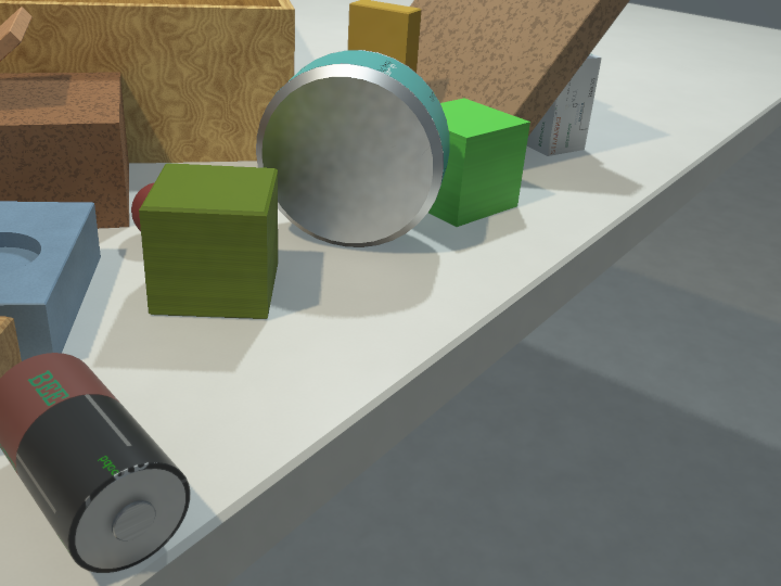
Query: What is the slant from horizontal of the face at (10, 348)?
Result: 90°.
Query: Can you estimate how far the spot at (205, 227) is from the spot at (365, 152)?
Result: 3 inches.
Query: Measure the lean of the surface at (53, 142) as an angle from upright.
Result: 0°.
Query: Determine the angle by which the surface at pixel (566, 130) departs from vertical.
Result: 0°.
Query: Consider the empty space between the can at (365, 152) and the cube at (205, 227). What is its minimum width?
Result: 1 inch.
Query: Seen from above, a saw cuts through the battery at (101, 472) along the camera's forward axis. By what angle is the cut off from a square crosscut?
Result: 50°.
